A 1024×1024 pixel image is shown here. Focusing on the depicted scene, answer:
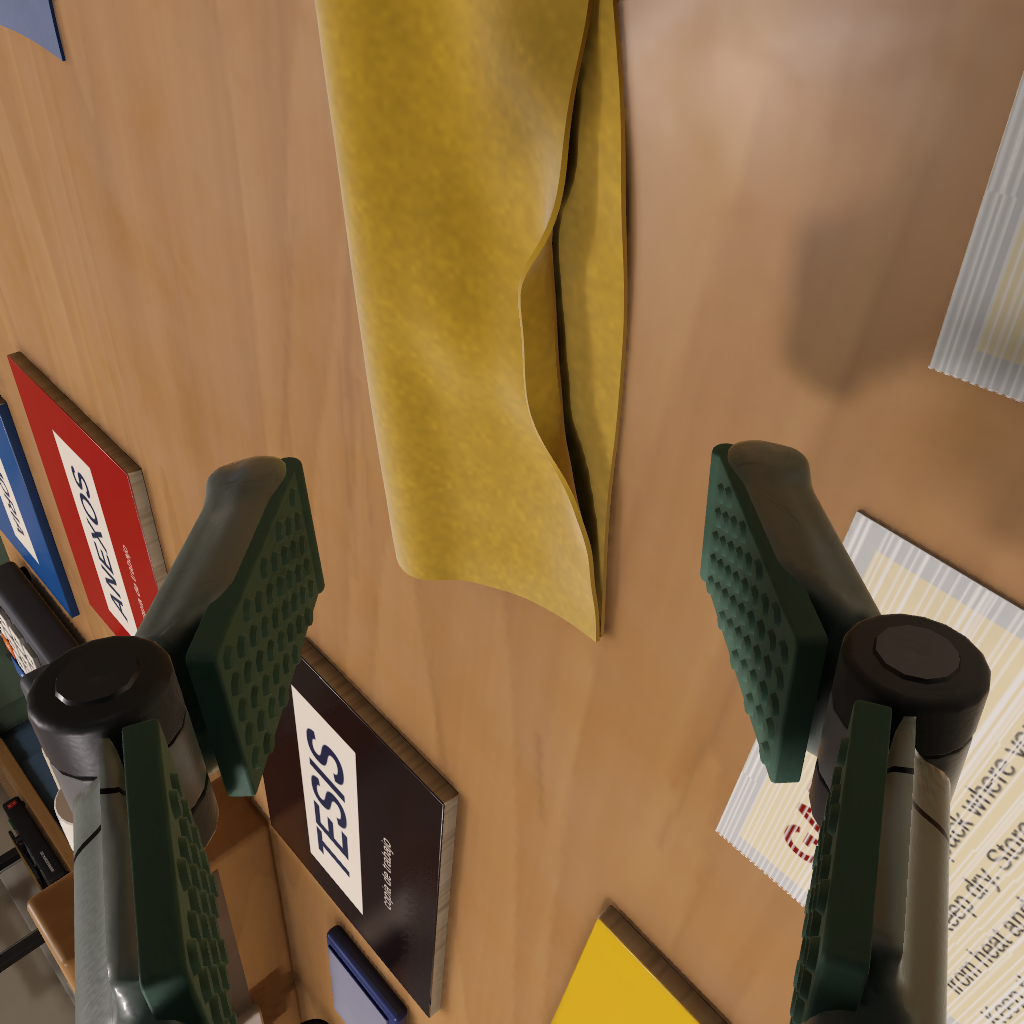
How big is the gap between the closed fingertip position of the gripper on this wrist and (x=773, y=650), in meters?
0.042

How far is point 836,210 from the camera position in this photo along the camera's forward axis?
0.485 feet

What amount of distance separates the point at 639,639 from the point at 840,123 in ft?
0.426

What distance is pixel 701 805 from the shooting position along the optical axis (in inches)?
9.58

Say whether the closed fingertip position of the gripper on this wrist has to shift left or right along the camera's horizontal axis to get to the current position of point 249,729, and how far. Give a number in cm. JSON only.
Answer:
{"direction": "left", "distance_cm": 3.1}

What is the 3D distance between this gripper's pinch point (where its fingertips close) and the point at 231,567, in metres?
0.040

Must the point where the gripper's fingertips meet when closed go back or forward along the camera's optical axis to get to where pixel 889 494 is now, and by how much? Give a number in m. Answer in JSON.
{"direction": "forward", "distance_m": 0.027}

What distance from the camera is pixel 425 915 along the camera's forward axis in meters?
0.421

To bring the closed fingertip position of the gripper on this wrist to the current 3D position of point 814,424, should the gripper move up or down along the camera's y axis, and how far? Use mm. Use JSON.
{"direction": "up", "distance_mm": 23}

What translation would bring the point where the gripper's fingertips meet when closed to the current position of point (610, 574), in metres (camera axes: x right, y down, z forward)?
(0.025, 0.009, 0.094)

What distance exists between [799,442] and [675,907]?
16.5 centimetres

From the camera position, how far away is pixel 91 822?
0.305ft

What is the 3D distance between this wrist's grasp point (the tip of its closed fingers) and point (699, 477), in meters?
0.071

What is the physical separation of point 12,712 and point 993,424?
2.988 m

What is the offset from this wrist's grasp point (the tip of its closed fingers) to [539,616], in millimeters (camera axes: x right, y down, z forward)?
(8, 22, 125)

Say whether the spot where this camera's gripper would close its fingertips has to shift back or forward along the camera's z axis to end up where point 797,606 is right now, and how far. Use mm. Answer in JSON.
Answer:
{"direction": "back", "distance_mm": 30}

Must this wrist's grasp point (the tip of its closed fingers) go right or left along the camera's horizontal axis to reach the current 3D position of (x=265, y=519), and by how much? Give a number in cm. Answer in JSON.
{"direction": "left", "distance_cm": 3.3}

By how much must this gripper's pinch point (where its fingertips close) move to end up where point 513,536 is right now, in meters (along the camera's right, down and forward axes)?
(0.001, 0.000, 0.111)

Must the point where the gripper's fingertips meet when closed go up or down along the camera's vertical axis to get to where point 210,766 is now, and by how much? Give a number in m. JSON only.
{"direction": "down", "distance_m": 0.026}

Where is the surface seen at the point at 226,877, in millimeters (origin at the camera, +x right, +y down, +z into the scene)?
(-181, 231, 589)
